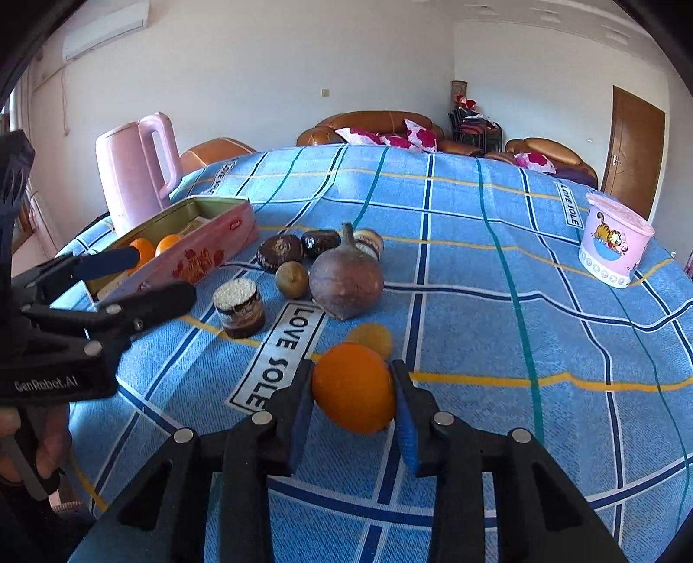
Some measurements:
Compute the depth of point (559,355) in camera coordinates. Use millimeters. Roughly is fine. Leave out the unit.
132
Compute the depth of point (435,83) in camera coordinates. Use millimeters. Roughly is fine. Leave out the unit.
2808
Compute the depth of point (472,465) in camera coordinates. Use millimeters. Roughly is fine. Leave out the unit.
52
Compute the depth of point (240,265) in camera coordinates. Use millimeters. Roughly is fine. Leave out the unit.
240
